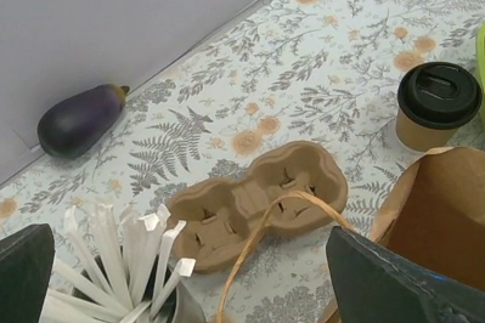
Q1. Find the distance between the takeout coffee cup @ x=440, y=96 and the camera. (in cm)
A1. 52.9 centimeters

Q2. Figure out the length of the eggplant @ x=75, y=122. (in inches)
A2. 5.2 inches

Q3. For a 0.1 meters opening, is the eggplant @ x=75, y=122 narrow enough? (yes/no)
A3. yes

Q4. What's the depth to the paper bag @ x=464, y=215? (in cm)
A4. 31.1 centimeters

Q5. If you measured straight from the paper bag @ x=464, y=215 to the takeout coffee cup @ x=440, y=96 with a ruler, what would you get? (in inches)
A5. 10.5 inches

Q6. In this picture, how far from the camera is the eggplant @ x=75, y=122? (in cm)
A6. 64.9 centimeters

